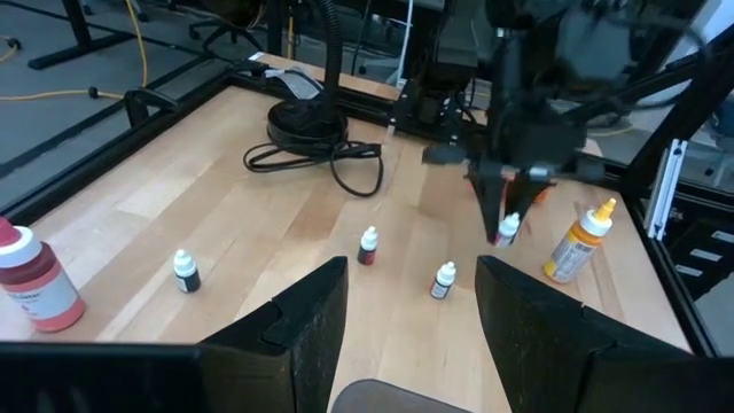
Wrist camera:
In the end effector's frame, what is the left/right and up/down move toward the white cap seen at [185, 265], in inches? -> 7.0 in left and 4.1 in down
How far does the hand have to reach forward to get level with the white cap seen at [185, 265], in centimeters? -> About 20.0 cm
